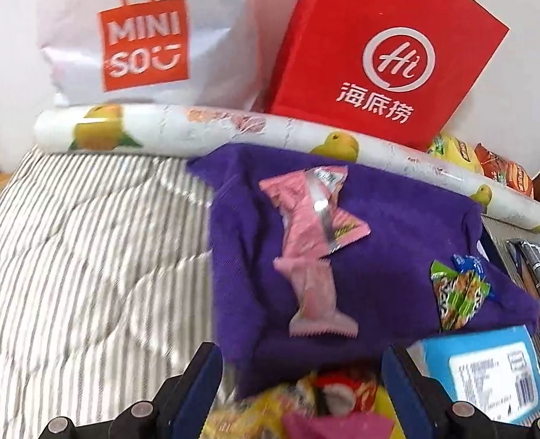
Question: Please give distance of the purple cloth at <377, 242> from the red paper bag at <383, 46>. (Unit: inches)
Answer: 8.5

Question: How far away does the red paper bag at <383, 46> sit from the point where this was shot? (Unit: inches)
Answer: 11.1

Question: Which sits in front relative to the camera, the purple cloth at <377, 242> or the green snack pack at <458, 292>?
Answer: green snack pack

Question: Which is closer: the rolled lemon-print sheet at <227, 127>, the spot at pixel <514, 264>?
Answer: rolled lemon-print sheet at <227, 127>

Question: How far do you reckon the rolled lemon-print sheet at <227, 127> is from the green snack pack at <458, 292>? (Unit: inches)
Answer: 10.5

